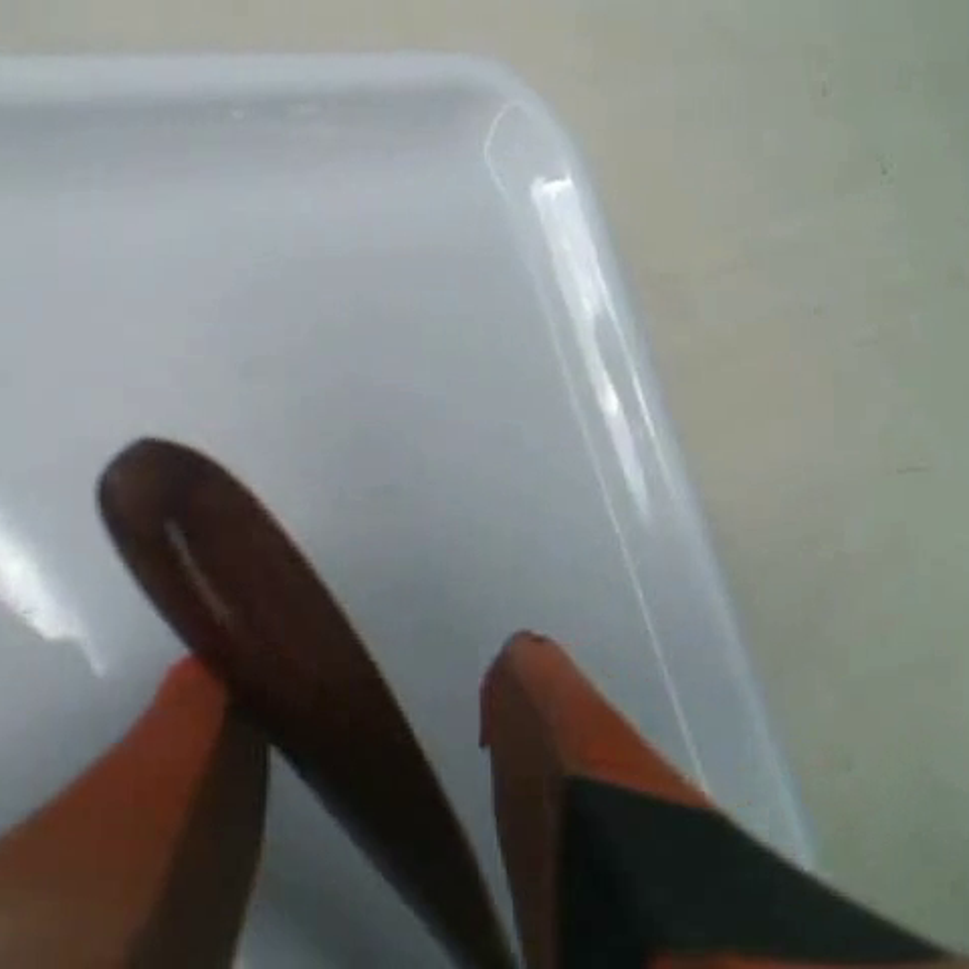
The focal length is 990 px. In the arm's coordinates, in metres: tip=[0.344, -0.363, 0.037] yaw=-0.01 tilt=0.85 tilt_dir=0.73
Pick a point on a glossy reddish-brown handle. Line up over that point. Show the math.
Glossy reddish-brown handle: pixel (212, 560)
Spot straight below the gripper: (218, 684)
Offset right in the image ≈ -0.032 m
Offset up in the image ≈ 0.016 m
Image right, in the arm's axes = (cos(yaw), sin(yaw)) = (cos(-0.01), sin(-0.01)) = (1.000, -0.010)
Image up, in the arm's axes = (-sin(yaw), cos(yaw)) = (0.010, 1.000)
Move = offset right × image right + offset up × image up = -0.032 × (1.000, -0.010) + 0.016 × (0.010, 1.000) = (-0.032, 0.016) m
New position = tip + move = (0.344, -0.363) + (-0.032, 0.016) = (0.312, -0.347) m
Distance to move = √((-0.032)² + 0.016²) = 0.036 m
Lined up already (within 0.02 m)? 0.036 ≥ 0.02, so no
